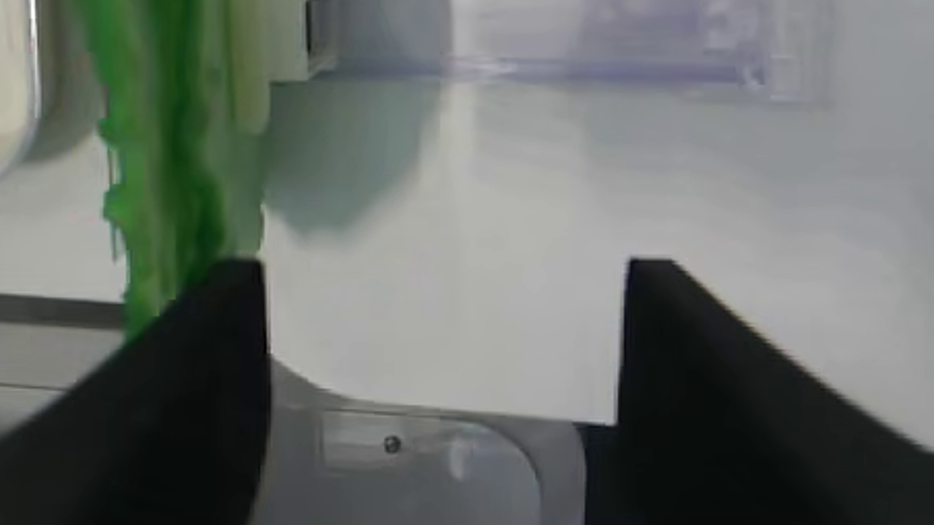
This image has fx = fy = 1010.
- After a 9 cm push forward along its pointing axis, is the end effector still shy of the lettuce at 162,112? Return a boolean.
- False
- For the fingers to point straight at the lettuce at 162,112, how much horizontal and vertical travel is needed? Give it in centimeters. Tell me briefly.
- 5 cm left and 0 cm up in the gripper frame.
